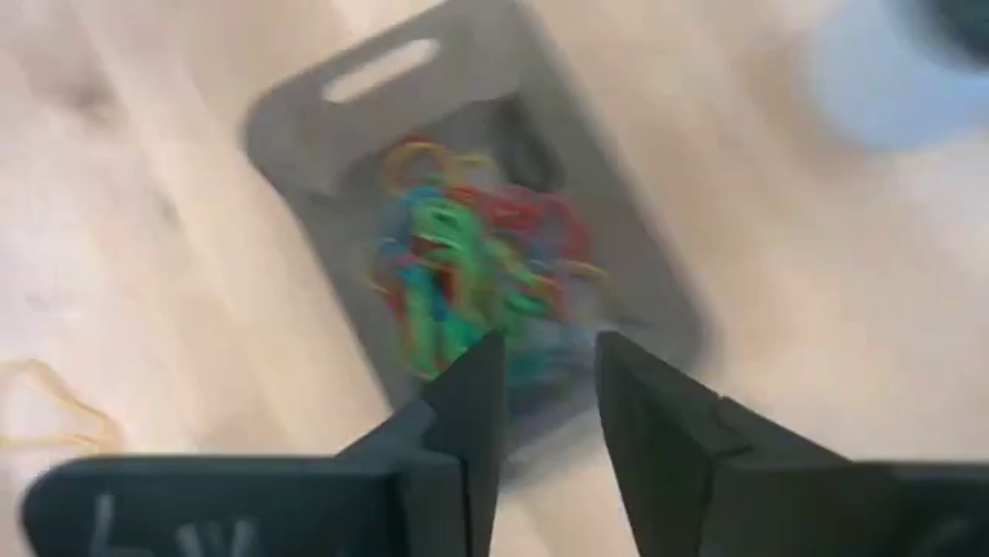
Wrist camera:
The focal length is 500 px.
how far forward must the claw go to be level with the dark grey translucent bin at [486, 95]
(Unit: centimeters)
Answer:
21.7 centimetres.
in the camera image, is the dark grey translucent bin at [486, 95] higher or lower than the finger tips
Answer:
Higher.
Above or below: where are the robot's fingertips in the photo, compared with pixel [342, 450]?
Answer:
Above.
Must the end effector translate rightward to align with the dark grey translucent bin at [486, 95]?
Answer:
No.
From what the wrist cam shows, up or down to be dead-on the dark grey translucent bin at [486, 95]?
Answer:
Up.
